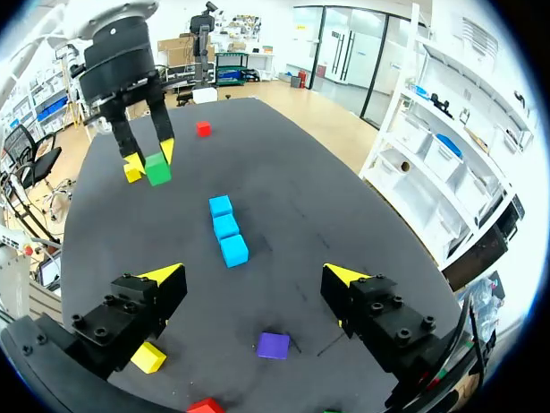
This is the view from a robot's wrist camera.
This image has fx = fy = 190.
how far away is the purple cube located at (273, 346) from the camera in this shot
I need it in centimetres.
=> Relative to the camera, the purple cube located at (273, 346) sits at a depth of 16.3 cm.
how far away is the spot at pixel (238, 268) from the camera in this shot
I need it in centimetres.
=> Relative to the camera, the spot at pixel (238, 268) sits at a depth of 25.0 cm.
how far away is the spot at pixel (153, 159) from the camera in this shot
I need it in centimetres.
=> Relative to the camera, the spot at pixel (153, 159) sits at a depth of 20.5 cm.
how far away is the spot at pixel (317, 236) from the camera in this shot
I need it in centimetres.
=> Relative to the camera, the spot at pixel (317, 236) sits at a depth of 30.6 cm.
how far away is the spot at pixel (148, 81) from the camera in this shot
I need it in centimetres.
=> Relative to the camera, the spot at pixel (148, 81) sits at a depth of 12.9 cm.
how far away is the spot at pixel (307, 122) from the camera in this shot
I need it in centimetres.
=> Relative to the camera, the spot at pixel (307, 122) sits at a depth of 236.0 cm.
